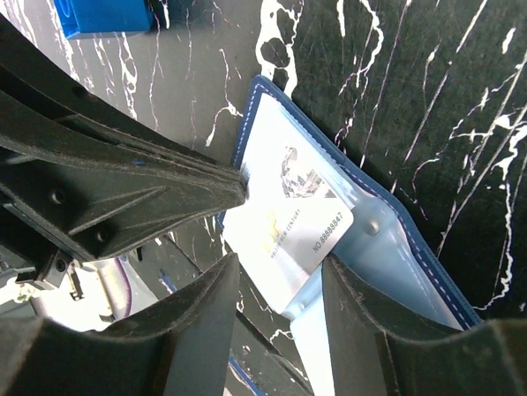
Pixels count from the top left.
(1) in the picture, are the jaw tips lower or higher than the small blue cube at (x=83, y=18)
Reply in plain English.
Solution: In the picture, the jaw tips appear lower than the small blue cube at (x=83, y=18).
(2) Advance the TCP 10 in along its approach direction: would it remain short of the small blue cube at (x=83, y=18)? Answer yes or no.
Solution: No
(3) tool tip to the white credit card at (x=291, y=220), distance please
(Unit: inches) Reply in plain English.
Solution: The straight-line distance between the gripper tips and the white credit card at (x=291, y=220) is 0.7 in.
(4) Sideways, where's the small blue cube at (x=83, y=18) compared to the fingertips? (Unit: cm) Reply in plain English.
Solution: The side-to-side move that centers the gripper on the small blue cube at (x=83, y=18) is 10.0 cm left.
